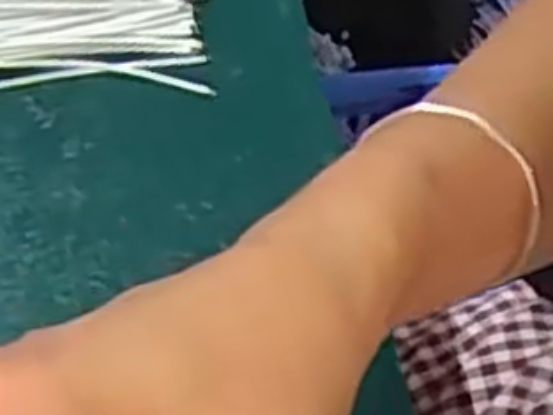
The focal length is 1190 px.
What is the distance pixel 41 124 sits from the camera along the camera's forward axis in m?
0.431

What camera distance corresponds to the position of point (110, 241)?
392mm

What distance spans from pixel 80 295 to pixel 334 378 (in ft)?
0.493

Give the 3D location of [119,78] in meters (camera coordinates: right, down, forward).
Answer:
(-0.059, -0.048, 0.449)

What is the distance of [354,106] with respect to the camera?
3.035ft

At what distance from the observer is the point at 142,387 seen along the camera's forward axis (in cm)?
22.8

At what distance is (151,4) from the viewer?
1.523ft

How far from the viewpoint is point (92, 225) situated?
396mm

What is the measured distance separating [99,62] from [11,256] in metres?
0.100

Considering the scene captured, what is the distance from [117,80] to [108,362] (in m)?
0.232

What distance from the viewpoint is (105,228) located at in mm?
396

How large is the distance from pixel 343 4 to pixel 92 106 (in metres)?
0.881

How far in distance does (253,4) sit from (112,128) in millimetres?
91

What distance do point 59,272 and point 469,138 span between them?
142 millimetres

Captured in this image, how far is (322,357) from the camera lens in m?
0.244

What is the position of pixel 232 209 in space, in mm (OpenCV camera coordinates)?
(-15, 1, 406)

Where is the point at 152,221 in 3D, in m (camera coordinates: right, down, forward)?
(-0.041, 0.005, 0.397)

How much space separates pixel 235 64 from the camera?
45.3 centimetres
